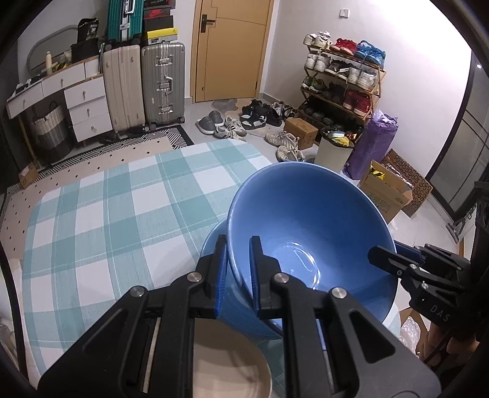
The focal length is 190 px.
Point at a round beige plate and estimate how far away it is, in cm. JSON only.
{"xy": [218, 343], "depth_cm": 22.3}
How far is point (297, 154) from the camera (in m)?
1.457
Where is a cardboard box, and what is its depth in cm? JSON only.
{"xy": [298, 127], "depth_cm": 165.5}
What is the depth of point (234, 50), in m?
2.009
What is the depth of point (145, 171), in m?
0.501
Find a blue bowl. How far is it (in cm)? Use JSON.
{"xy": [311, 220], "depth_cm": 20.6}
